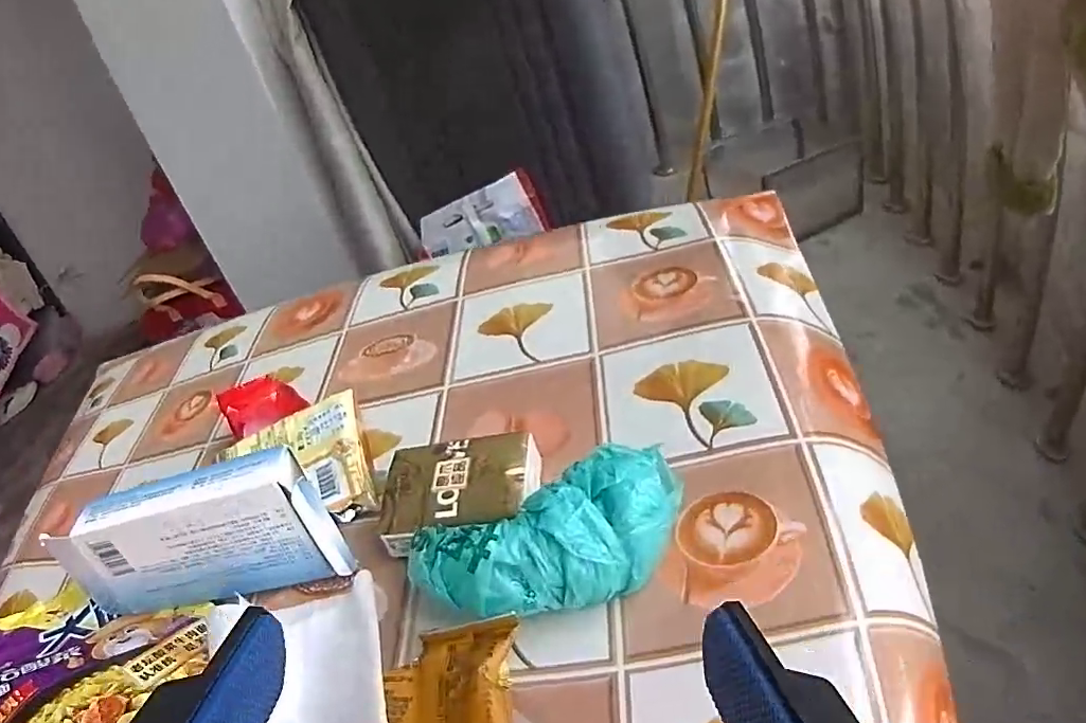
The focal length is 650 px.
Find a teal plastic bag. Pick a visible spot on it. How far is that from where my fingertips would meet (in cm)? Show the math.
Where the fingertips would meet: at (506, 626), depth ≈ 12.9 cm
Teal plastic bag: at (556, 539), depth ≈ 24.7 cm
Forward = object depth − fingertip depth = 24.7 − 12.9 = 11.8 cm
Right of the fingertips ≈ 2.0 cm
Down from the fingertips ≈ -0.1 cm
Total distance = √(forward² + right² + down²) = √(11.8² + 2.0² + (-0.1)²) = 12.0 cm
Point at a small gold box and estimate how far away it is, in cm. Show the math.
Location: (461, 479)
Edges: (381, 507), (539, 456)
Span in pixels = √((539 − 381)² + (507 − 456)²) = 166 px
Actual span ≈ 8.1 cm
Depth = focal length × actual span / span in pixels = 650 × 8.1 / 166 = 31.7 cm
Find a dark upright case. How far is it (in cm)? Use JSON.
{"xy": [473, 62], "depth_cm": 96.3}
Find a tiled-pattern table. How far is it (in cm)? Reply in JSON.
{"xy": [695, 389], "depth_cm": 34.5}
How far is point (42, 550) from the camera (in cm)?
44.5
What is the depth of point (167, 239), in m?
1.352
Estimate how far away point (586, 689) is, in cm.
24.8
